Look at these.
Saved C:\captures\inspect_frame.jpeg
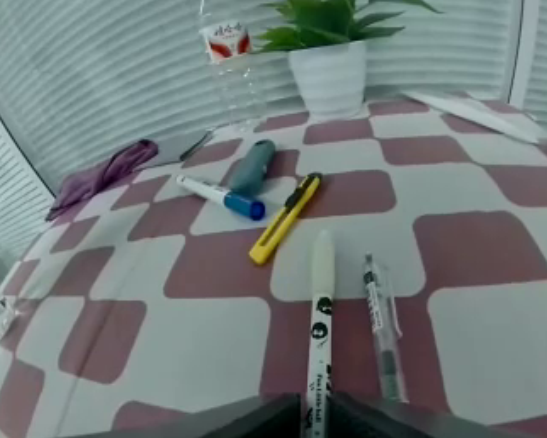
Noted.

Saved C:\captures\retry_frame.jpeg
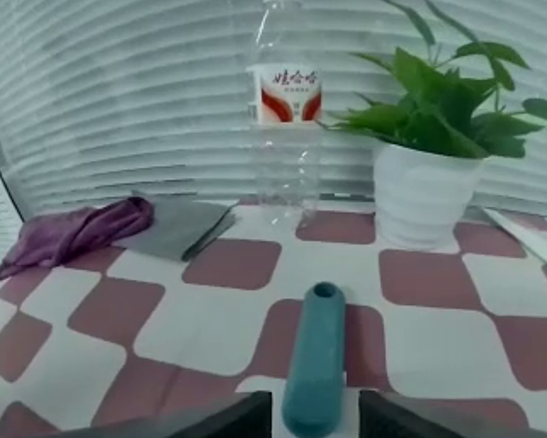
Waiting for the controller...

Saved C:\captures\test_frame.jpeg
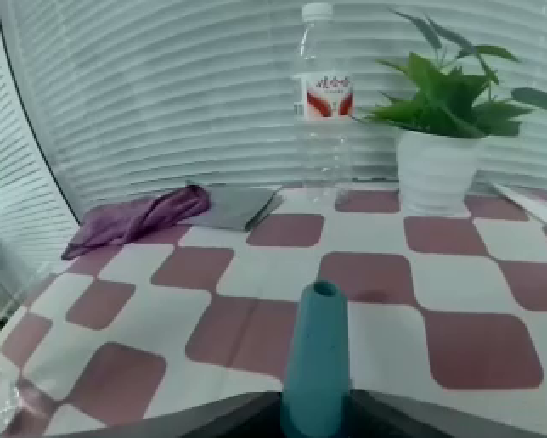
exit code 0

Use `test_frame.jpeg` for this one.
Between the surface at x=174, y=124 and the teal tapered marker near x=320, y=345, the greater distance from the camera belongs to the surface at x=174, y=124.
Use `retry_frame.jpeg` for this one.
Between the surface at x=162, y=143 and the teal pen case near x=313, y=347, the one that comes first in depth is the teal pen case near x=313, y=347.
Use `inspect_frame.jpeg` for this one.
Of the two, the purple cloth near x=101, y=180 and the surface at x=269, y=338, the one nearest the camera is the surface at x=269, y=338.
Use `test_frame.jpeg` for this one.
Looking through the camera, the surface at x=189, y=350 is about 0.179 metres away.
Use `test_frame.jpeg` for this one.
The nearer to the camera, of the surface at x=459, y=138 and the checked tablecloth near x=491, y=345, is the checked tablecloth near x=491, y=345.
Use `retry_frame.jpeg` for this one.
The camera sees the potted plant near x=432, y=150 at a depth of 0.174 metres.
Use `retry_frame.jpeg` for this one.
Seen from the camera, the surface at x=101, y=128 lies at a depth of 0.374 metres.
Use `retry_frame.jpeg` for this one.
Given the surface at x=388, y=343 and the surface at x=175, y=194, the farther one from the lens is the surface at x=175, y=194.
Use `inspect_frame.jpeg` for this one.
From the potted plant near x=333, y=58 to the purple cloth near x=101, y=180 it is 0.398 metres.
